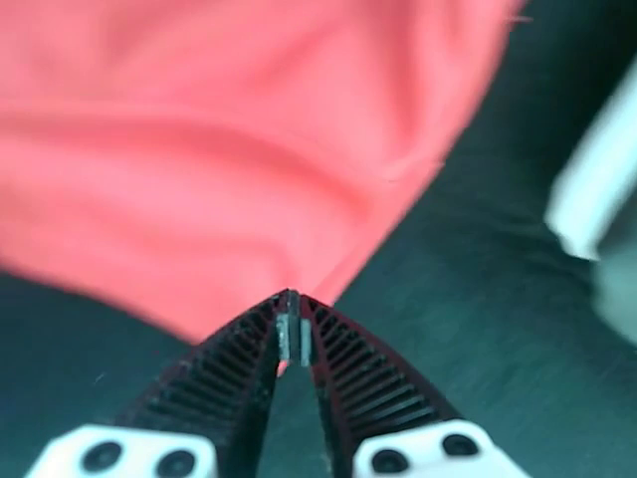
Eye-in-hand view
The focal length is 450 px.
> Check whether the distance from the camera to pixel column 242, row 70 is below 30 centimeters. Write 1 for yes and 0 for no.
1
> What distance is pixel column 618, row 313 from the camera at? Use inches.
4.7 inches.
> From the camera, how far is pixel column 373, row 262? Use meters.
Approximately 0.170 meters.
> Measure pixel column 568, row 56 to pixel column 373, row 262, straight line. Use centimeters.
Somewhere around 9.2 centimeters.
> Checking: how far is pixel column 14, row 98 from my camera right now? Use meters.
0.144 meters, roughly.
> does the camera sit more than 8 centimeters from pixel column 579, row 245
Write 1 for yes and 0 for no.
1
